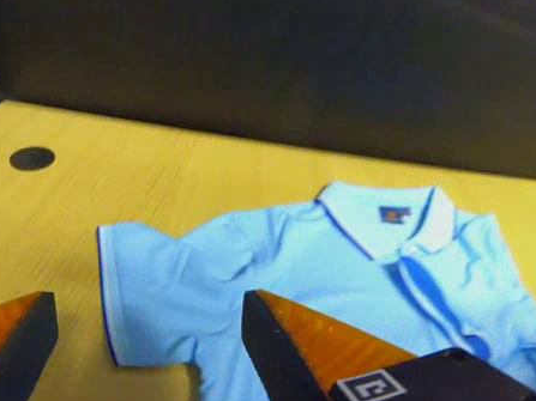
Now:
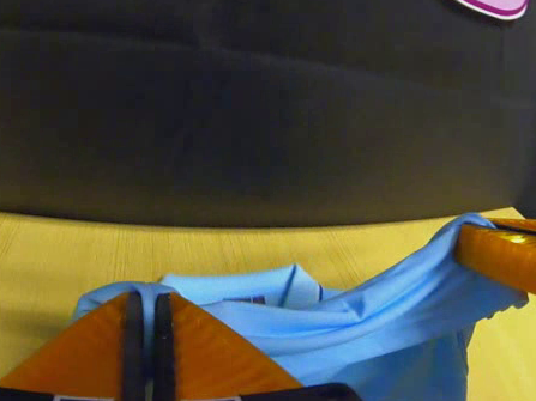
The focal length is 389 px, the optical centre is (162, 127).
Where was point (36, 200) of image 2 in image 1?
[223, 113]
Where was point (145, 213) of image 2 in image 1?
[316, 133]
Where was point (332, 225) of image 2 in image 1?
[459, 169]
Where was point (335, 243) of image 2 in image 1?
[463, 186]
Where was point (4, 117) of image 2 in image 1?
[224, 26]
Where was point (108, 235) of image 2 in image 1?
[278, 154]
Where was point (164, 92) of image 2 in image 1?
[356, 15]
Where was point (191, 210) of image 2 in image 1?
[354, 133]
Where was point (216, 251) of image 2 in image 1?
[369, 175]
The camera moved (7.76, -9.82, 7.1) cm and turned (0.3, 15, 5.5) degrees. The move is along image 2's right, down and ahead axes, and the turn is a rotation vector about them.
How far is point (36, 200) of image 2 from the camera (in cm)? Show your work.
In image 1: (223, 113)
Lens distortion: too large to triangulate
Depth ≈ 36.6 cm
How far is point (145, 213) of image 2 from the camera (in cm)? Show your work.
In image 1: (316, 133)
Lens distortion: too large to triangulate
Depth ≈ 37.8 cm
